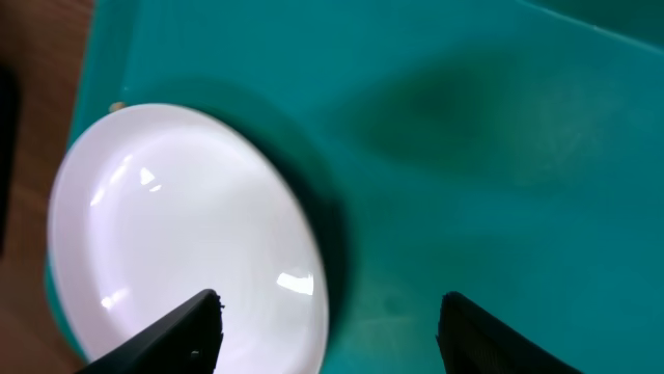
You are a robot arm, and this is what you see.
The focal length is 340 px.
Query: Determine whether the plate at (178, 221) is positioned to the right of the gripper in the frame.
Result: Nope
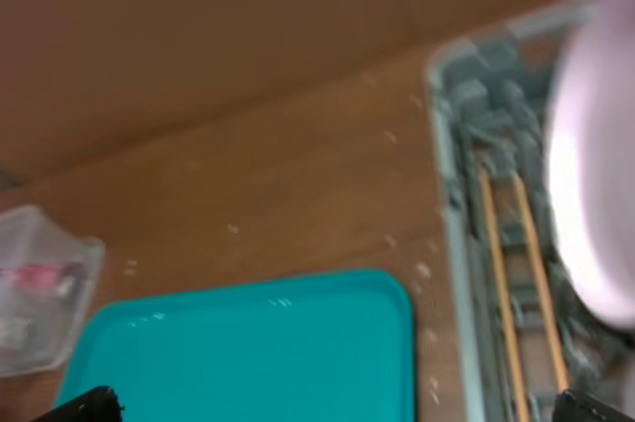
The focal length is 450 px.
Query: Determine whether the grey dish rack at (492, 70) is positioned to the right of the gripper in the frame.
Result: Yep
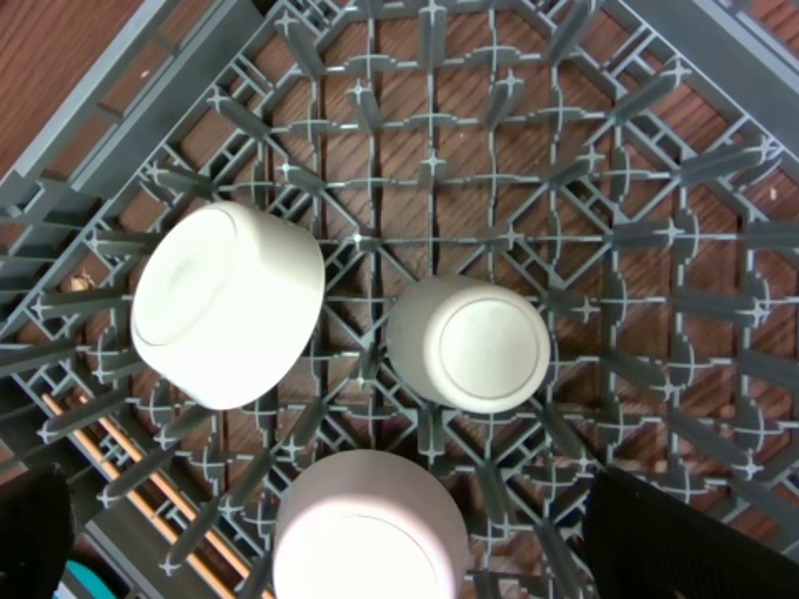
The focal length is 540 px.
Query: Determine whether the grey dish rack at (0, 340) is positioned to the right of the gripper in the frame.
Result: Nope
